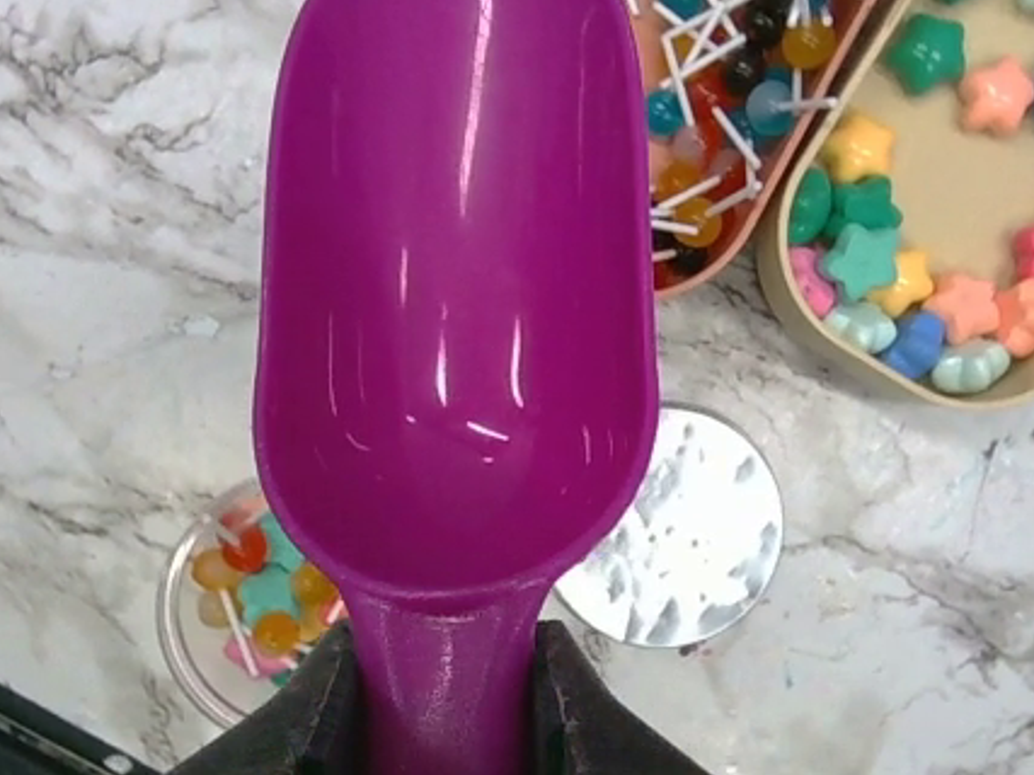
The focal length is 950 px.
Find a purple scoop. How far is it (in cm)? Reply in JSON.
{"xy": [458, 296], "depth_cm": 15.3}
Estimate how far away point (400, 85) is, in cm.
15.3
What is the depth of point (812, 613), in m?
0.333
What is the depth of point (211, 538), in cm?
33.6
